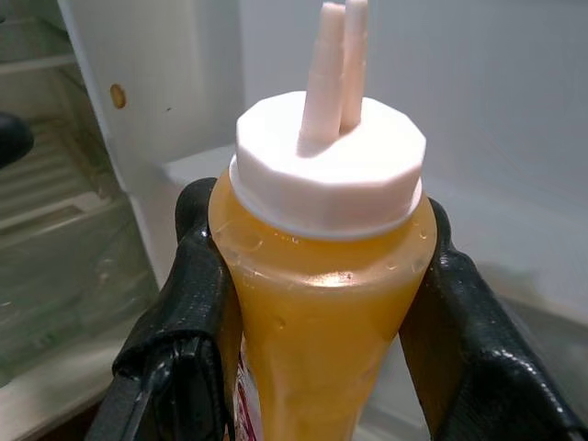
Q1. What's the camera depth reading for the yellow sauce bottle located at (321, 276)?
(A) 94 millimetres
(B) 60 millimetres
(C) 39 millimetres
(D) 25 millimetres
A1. (B) 60 millimetres

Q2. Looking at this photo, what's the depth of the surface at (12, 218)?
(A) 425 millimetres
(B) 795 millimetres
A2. (A) 425 millimetres

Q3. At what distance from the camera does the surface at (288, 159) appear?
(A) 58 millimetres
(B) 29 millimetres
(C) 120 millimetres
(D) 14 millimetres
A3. (A) 58 millimetres

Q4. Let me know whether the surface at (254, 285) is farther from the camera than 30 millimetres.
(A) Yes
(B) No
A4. (A) Yes

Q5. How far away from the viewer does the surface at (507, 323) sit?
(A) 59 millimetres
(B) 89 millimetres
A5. (A) 59 millimetres

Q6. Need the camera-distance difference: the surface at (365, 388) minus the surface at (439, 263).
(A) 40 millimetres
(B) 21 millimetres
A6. (B) 21 millimetres

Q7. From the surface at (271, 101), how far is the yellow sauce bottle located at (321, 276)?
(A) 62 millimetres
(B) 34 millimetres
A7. (B) 34 millimetres

